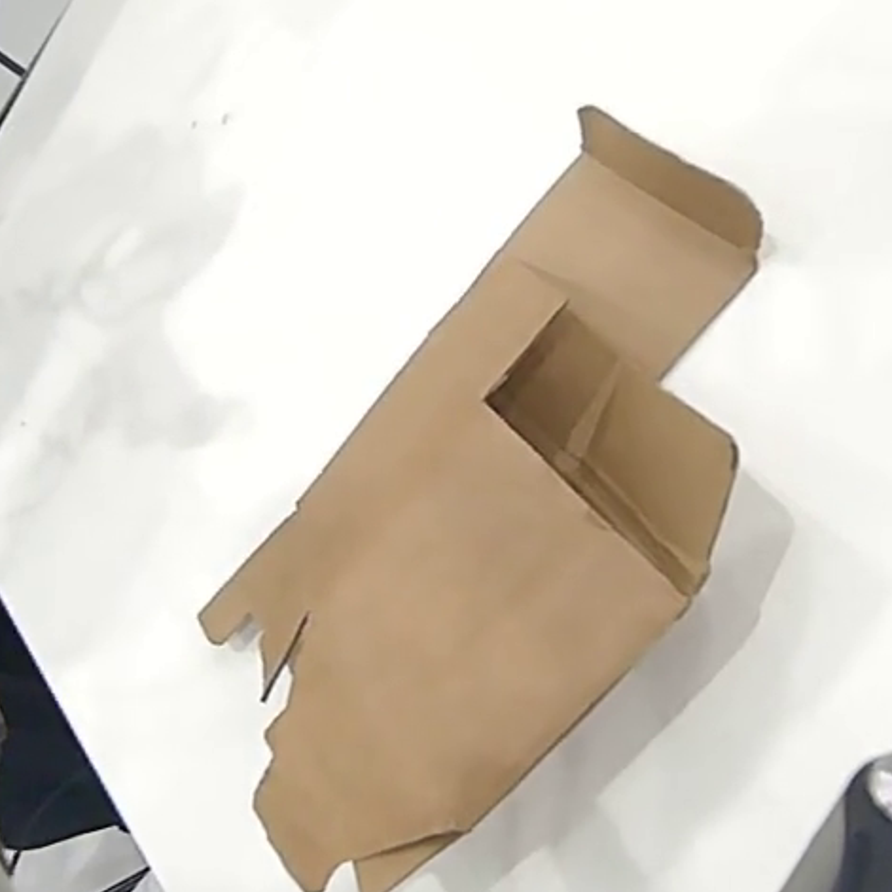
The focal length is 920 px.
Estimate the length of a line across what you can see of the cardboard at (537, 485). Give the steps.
Physical size ≈ 22.7 cm
Edges: (271, 837), (751, 205)
Size in the image = √((751 - 271)² + (837 - 205)²) = 794 px
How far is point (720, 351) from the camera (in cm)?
26.2
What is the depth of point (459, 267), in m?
0.328
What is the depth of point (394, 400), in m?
0.321
